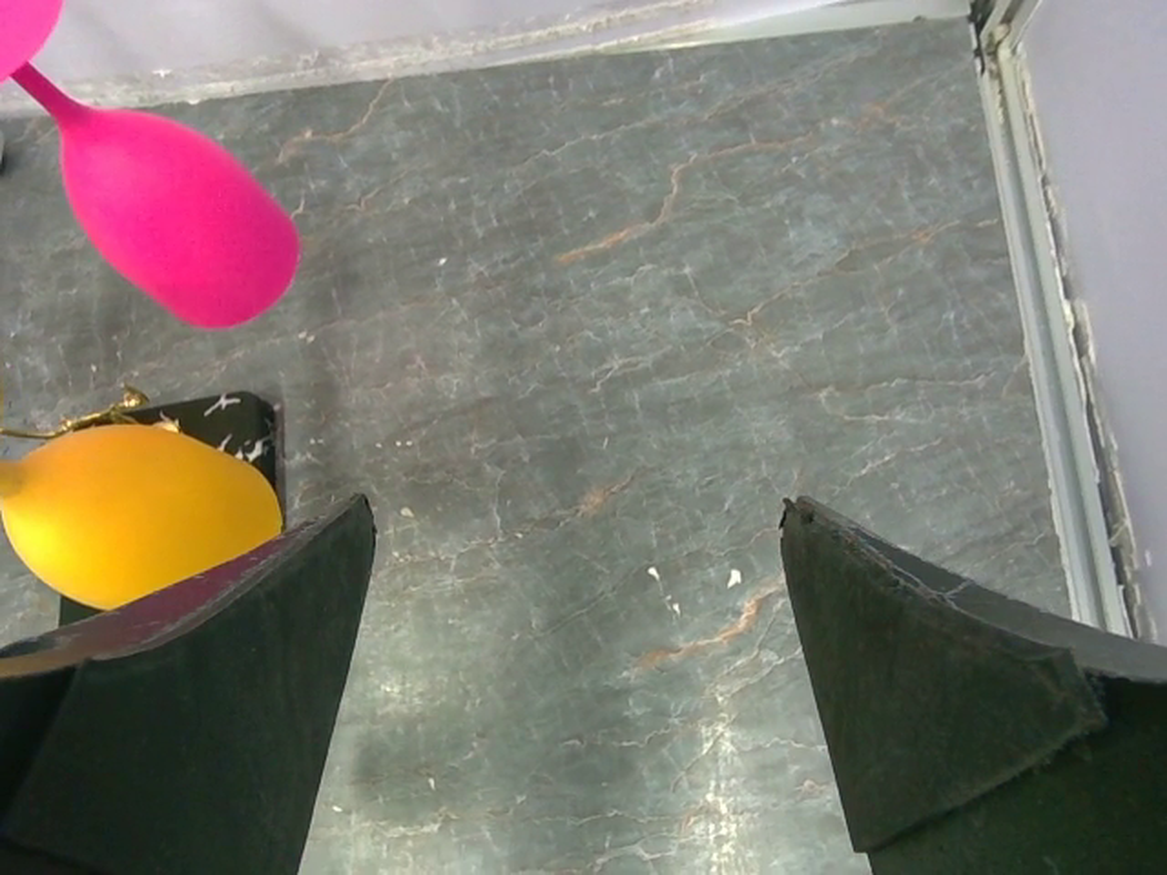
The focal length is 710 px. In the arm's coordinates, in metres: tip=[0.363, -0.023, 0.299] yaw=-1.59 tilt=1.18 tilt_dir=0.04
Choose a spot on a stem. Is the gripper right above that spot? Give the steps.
Stem: at (62, 108)
Going straight down, the gripper lands at: (641, 605)
Offset right in the image ≈ -0.206 m
Offset up in the image ≈ 0.173 m
Image right, in the arm's axes = (cos(yaw), sin(yaw)) = (cos(-1.59), sin(-1.59)) = (-0.019, -1.000)
Image up, in the arm's axes = (-sin(yaw), cos(yaw)) = (1.000, -0.019)
Move = offset right · image right + offset up · image up = -0.206 · (-0.019, -1.000) + 0.173 · (1.000, -0.019) = (0.177, 0.203) m
New position = tip + move = (0.363, -0.023) + (0.177, 0.203) = (0.540, 0.180) m
Distance to move = √(0.177² + 0.203²) = 0.269 m
Lined up (within 0.02 m)? 0.269 ≥ 0.02, so no
